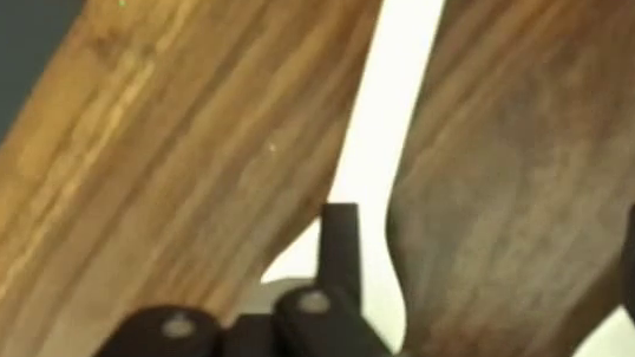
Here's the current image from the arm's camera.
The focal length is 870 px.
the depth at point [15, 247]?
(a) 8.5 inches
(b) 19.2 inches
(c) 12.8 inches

a

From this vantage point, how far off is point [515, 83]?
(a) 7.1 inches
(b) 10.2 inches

a

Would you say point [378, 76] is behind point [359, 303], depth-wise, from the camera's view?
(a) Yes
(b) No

a

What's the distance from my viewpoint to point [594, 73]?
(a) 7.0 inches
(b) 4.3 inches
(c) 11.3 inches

a

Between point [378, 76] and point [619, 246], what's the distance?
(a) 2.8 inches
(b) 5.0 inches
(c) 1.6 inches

a

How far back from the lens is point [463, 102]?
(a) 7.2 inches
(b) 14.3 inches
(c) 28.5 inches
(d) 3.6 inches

a

